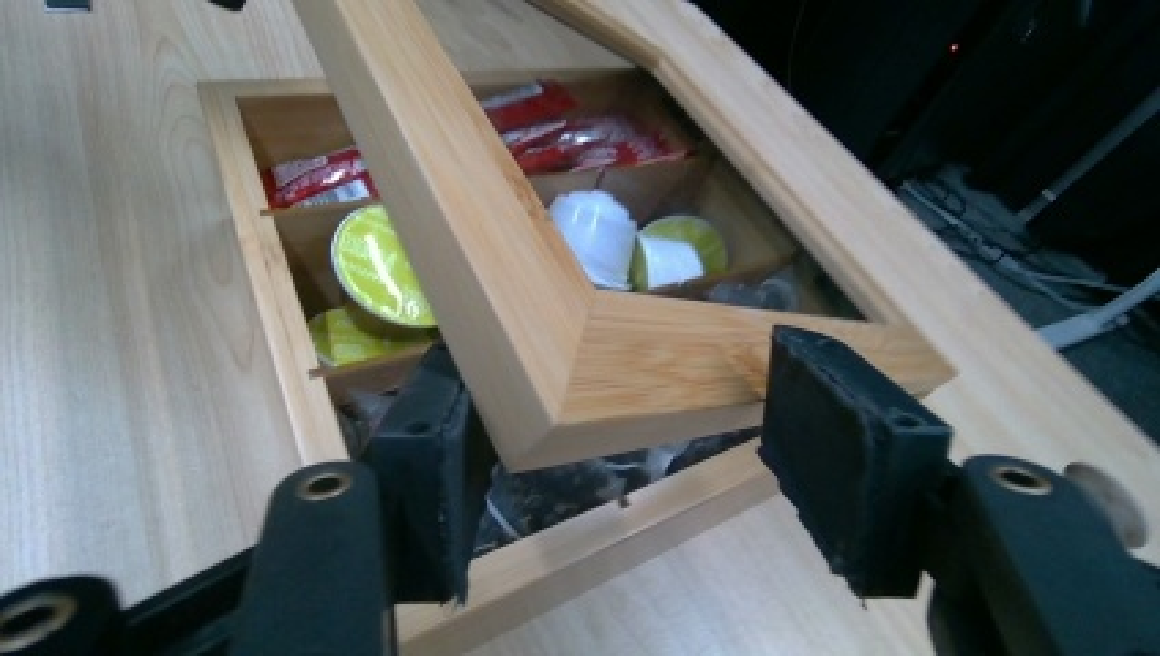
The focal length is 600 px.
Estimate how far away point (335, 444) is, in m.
0.162
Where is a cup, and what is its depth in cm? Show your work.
Position in the image: (595, 222)
Endpoints: (575, 192), (628, 276)
Apparent span = sqrt((628 - 575)**2 + (276 - 192)**2) = 99 px
Actual span ~ 4.2 cm
Depth = focal length * actual span / apparent span = 600 * 4.2 / 99 = 25.5 cm
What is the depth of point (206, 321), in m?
0.255
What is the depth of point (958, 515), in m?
0.063
